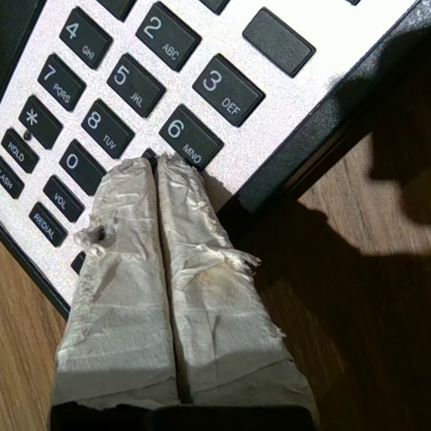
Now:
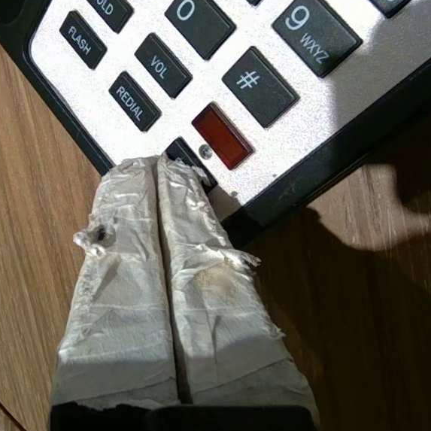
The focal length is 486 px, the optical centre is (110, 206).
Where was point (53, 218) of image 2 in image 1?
[9, 307]
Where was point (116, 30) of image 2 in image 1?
[29, 171]
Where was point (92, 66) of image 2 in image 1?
[15, 197]
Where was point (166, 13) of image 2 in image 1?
[57, 166]
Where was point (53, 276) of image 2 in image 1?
[14, 357]
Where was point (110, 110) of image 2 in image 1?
[31, 232]
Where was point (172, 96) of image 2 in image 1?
[70, 225]
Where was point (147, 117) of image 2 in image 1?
[56, 239]
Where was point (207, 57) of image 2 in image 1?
[88, 199]
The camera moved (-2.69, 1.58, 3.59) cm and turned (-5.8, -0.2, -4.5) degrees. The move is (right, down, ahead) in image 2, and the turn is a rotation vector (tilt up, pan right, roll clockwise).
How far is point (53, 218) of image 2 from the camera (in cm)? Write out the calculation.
In image 1: (9, 307)
Lens distortion: small
Without the rotation = (9, 307) rotated by (5.8, 0.2, 4.5) degrees = (7, 249)
Shift in x = 7 - 53 = -46 px
Pixels from centre = 7 - 110 = -103 px
Depth = (focal length * move right - pixels from centre * move ahead) / shift = (486 * (-2.69) - (-103) * 3.59) / (-46) = (-1307.34 - (-369.77)) / (-46) = -937.57 / (-46) = 20.4 cm
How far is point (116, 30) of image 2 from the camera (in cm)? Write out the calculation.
In image 1: (29, 171)
Lens distortion: small
Without the rotation = (29, 171) rotated by (5.8, 0.2, 4.5) degrees = (35, 115)
Shift in y = 115 - 30 = 85 px
Pixels from centre = 115 - 206 = -91 px
Depth = (focal length * move down - pixels from centre * move ahead) / shift = (486 * 1.58 - (-91) * 3.59) / 85 = (767.88 - (-326.69)) / 85 = 1094.57 / 85 = 12.9 cm
